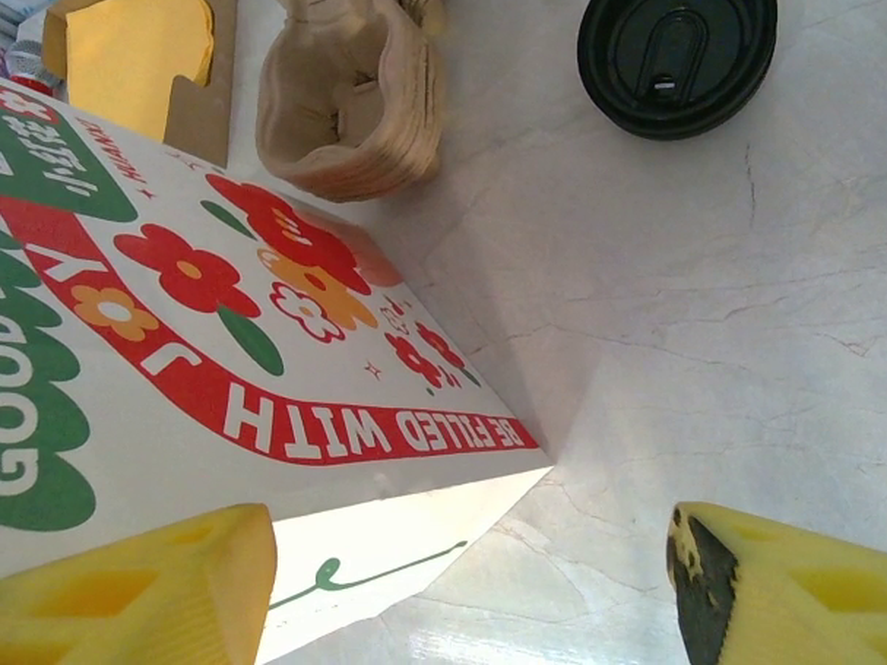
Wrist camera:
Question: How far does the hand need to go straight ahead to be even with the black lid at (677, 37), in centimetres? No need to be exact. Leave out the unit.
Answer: 25

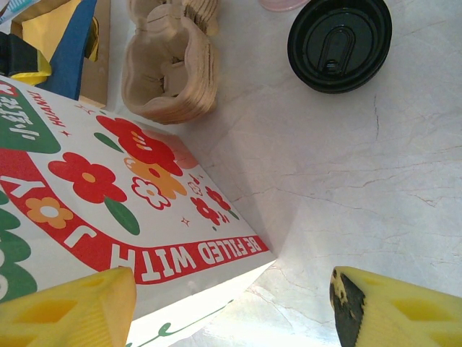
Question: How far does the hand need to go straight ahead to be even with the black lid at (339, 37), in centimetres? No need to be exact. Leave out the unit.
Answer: 24

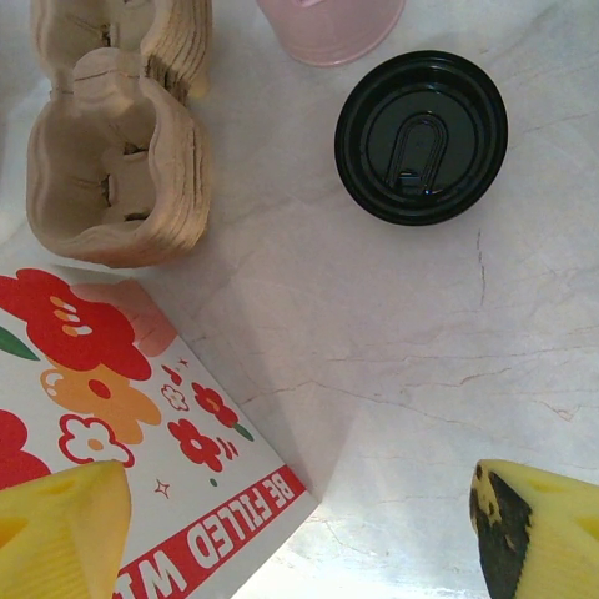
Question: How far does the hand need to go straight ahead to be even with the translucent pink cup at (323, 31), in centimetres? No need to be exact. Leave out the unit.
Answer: 27

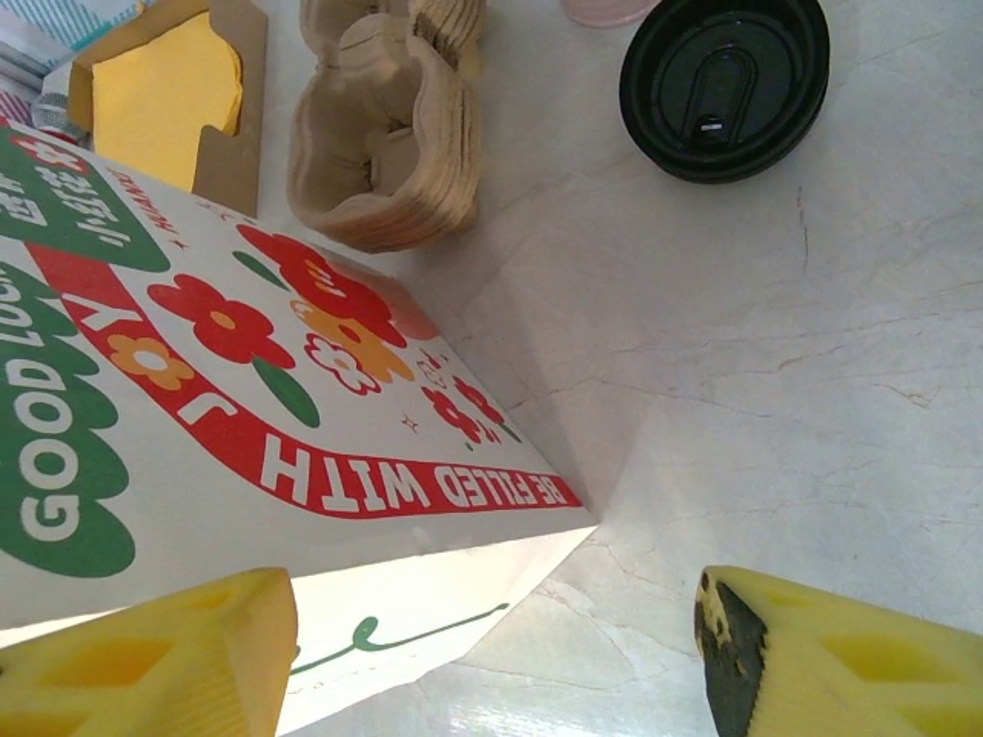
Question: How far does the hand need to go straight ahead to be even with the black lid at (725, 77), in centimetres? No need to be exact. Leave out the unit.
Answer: 25

